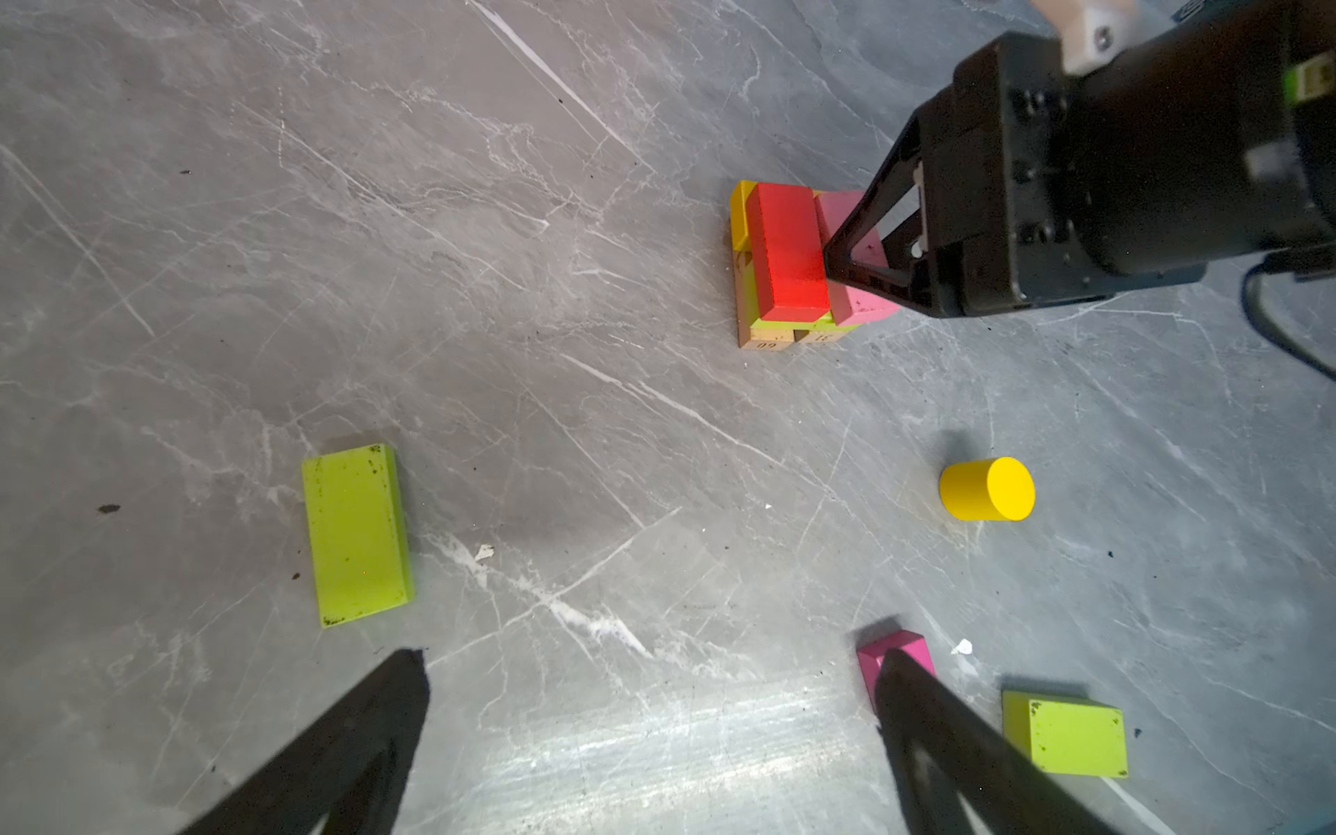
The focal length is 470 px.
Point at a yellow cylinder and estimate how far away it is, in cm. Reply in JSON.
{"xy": [985, 488], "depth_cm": 23.6}
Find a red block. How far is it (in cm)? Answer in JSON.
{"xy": [781, 207], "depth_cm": 22.3}
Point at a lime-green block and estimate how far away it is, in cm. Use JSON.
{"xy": [355, 506], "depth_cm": 18.3}
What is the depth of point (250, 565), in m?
0.184
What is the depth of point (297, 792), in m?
0.063
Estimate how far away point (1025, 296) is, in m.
0.126
